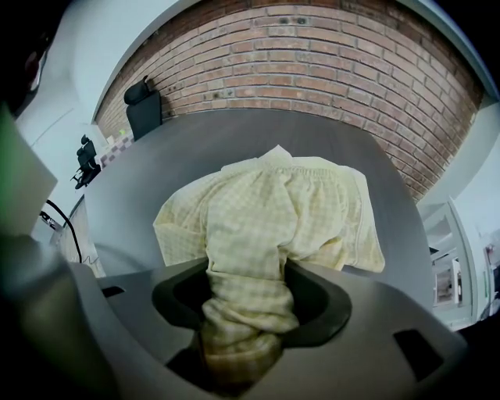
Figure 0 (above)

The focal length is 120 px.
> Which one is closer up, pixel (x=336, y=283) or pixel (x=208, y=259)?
pixel (x=336, y=283)
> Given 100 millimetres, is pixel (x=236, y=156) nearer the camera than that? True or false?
false
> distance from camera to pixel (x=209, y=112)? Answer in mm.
557
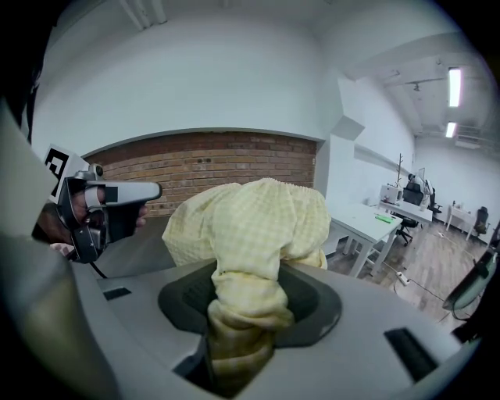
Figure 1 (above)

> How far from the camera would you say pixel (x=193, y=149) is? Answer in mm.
825
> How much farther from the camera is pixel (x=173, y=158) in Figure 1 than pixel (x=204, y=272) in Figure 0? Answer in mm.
730
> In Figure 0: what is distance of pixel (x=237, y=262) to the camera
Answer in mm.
82
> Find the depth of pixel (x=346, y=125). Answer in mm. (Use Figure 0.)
381
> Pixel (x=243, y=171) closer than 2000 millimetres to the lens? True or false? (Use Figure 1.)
true
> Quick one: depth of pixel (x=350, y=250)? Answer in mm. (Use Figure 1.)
1279
